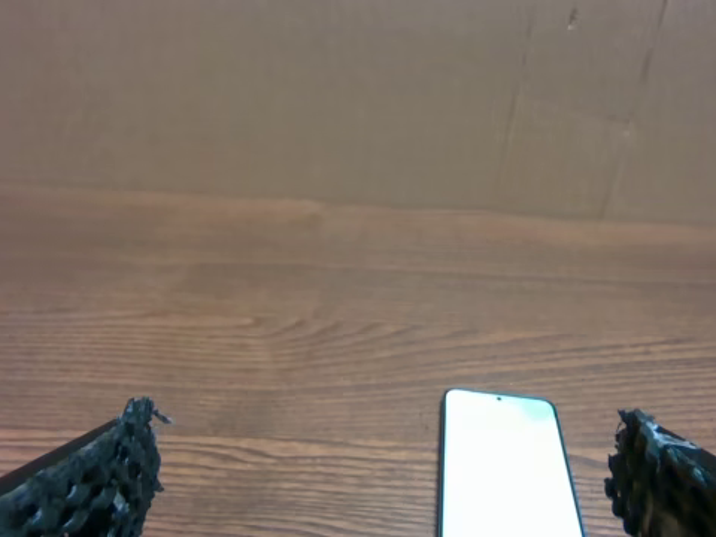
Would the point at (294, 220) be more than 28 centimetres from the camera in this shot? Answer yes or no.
Yes.
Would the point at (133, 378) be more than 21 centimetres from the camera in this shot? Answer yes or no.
Yes.
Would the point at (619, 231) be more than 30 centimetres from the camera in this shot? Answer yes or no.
Yes.
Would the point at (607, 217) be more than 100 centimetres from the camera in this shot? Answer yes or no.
No.
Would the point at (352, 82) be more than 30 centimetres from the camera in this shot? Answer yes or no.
Yes.
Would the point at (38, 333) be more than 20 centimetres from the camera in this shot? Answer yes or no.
Yes.
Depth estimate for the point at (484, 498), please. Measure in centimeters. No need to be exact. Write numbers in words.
Twenty-six centimetres.
